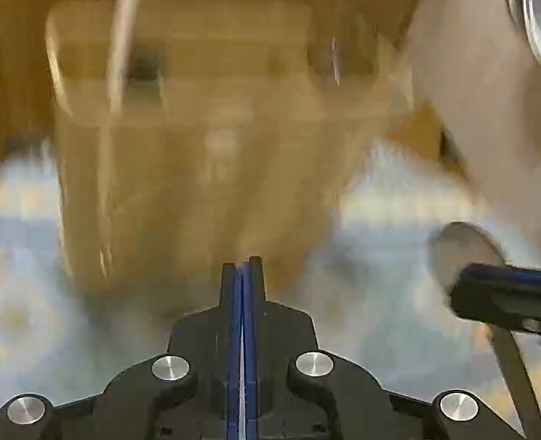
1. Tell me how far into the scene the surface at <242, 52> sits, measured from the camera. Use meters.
0.250 meters.
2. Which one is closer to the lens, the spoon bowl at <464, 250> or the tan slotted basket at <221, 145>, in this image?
The tan slotted basket.
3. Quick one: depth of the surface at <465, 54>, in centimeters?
86.9 centimeters.
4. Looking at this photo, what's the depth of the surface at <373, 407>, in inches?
2.8 inches.
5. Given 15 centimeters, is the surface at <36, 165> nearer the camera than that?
No.
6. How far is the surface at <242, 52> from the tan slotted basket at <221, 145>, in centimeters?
7.9 centimeters.
